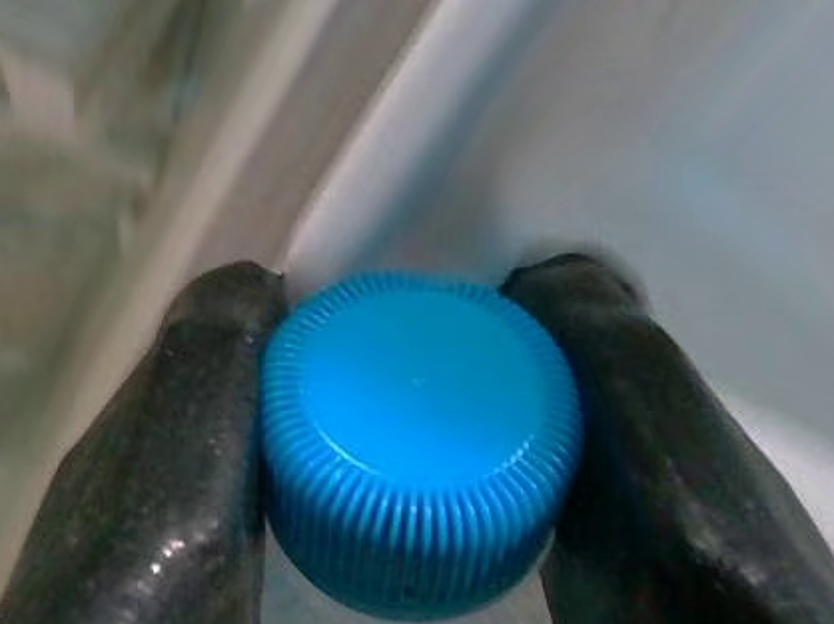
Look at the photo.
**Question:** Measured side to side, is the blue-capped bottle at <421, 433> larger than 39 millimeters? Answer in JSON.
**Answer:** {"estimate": false}

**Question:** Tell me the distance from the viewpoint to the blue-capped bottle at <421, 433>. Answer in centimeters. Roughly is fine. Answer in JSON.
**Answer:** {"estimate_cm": 7}

